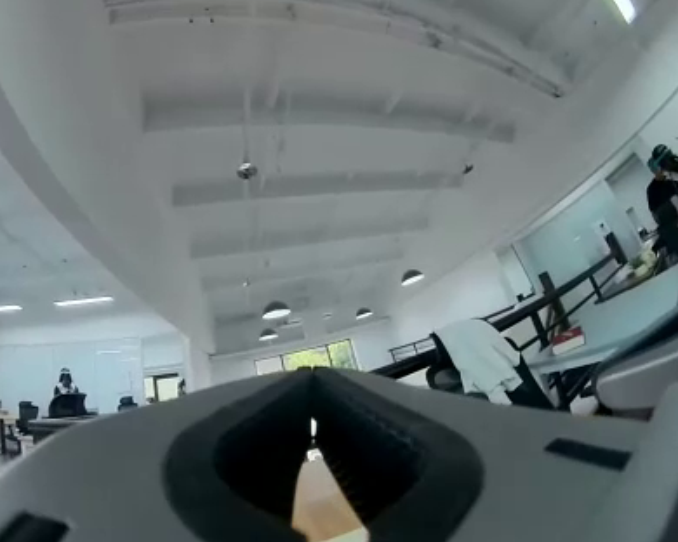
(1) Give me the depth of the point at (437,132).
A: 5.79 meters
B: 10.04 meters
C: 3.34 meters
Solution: C: 3.34 meters
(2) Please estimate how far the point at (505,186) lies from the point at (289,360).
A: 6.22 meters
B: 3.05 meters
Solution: A: 6.22 meters
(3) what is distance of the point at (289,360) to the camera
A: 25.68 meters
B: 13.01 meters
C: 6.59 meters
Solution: C: 6.59 meters
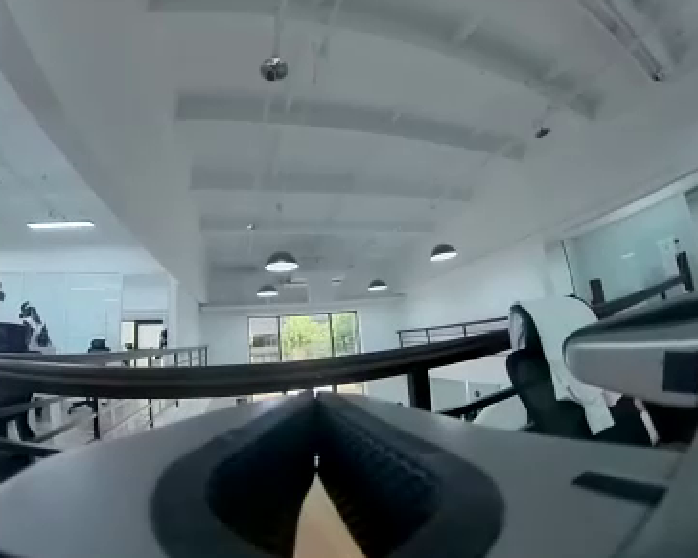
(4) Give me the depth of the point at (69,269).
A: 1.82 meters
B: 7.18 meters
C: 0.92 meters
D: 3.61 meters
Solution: D: 3.61 meters
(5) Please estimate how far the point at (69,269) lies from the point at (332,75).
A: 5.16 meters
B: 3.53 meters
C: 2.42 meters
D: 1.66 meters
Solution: A: 5.16 meters
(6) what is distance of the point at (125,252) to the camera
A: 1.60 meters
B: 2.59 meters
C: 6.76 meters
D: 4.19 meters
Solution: D: 4.19 meters
